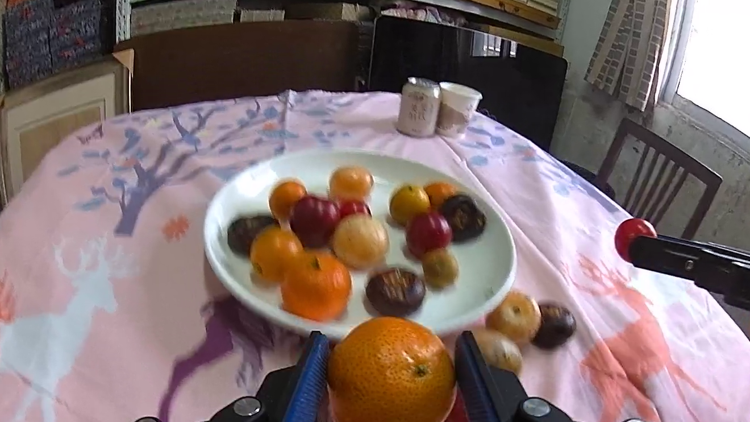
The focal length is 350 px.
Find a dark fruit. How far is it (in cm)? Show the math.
Position in the image: (396, 292)
Opposite edges: (366, 292), (425, 292)
Apparent span = 425 - 366 = 59 px
True span ≈ 4.0 cm
Distance = focal length · true span / apparent span = 350 · 4.0 / 59 = 23.7 cm
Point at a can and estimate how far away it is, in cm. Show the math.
Position in the image: (419, 109)
Opposite edges: (400, 104), (438, 111)
Apparent span = √((438 - 400)² + (111 - 104)²) = 39 px
True span ≈ 6.1 cm
Distance = focal length · true span / apparent span = 350 · 6.1 / 39 = 54.7 cm
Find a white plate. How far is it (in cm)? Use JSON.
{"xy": [485, 258], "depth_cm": 29.1}
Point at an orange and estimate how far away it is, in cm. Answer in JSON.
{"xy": [390, 379], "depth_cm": 10.2}
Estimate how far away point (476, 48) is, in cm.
117.8
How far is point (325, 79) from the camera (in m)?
1.143
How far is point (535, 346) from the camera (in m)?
0.242
